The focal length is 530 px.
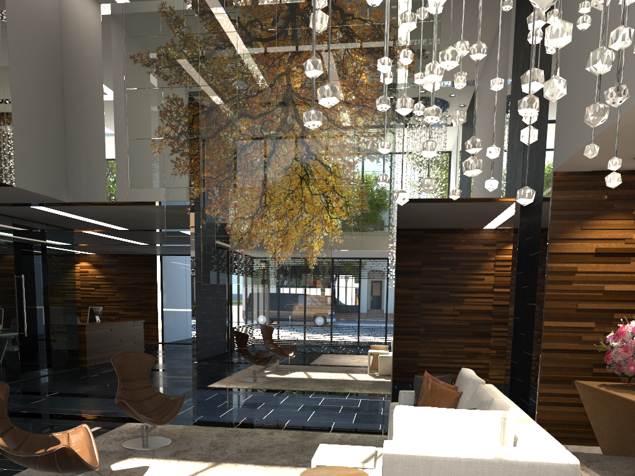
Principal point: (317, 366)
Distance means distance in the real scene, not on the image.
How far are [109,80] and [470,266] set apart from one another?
6.45m

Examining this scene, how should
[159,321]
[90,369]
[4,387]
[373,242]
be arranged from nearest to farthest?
[4,387] < [373,242] < [90,369] < [159,321]

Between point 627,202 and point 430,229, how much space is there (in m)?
4.61

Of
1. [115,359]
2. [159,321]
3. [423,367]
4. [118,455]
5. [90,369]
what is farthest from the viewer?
[159,321]

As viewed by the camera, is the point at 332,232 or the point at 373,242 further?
the point at 373,242

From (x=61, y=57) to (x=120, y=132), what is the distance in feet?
4.23

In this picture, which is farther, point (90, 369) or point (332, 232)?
point (90, 369)

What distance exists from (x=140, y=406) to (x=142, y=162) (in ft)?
9.88

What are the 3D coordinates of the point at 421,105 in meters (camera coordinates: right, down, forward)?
(0.30, -0.74, 1.52)

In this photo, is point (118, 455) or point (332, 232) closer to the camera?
point (118, 455)

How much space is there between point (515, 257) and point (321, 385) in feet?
9.96

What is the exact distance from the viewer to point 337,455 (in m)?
3.57

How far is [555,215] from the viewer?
5.38 metres

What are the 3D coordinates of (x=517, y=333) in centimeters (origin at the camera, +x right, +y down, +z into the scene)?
(248, -41, 664)

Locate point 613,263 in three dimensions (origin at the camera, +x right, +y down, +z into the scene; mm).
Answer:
(2974, -1038, 5371)

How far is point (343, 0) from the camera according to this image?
5.85m

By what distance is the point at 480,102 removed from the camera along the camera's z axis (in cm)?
663

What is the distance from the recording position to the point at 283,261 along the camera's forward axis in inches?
248

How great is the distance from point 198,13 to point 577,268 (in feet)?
16.6

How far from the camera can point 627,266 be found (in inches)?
211

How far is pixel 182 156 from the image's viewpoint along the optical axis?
6.31m

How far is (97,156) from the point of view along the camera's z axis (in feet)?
24.3

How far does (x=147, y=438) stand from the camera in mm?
5434
